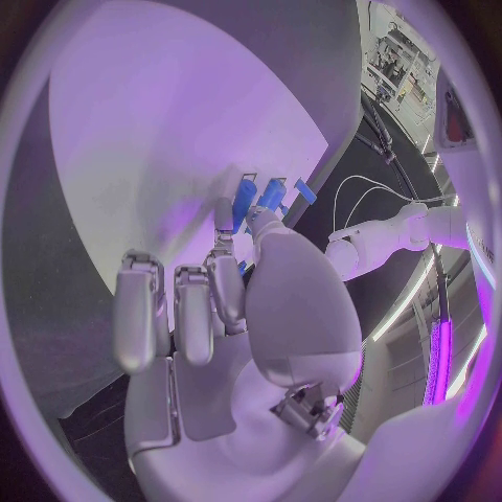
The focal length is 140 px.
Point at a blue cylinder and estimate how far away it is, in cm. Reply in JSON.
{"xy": [274, 192], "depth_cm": 13.9}
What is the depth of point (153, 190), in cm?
7.0
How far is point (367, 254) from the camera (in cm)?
27.7
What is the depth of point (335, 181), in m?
0.601
